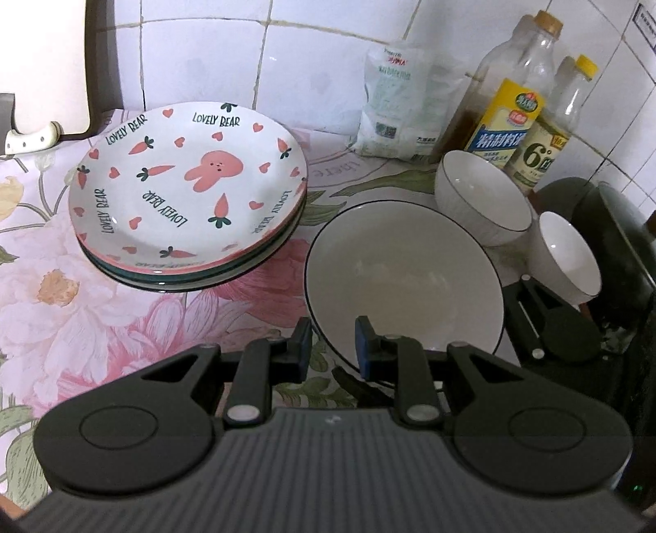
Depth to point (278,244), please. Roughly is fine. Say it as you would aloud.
Twenty-one centimetres.
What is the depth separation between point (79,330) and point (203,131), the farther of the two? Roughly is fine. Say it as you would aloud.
Eleven centimetres.
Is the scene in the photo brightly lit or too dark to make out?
The scene is brightly lit and its contents are easy to make out.
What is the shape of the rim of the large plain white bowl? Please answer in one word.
Round
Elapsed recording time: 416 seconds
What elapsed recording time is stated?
The stated elapsed recording time is 416 seconds.
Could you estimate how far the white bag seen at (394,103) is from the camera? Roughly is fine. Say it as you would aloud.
Thirty centimetres.
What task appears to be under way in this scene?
Handling or arranging dishes
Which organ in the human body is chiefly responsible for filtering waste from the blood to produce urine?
The kidneys filter waste from the blood to produce urine.
